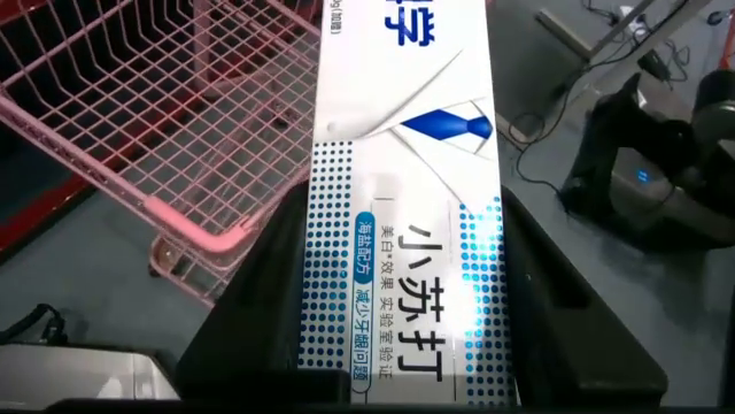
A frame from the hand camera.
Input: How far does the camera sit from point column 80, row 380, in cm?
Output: 64.7
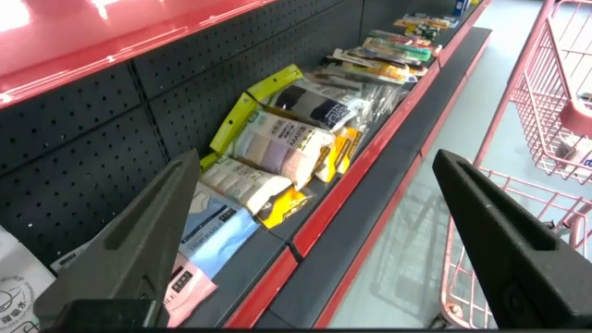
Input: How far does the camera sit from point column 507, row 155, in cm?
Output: 145.5
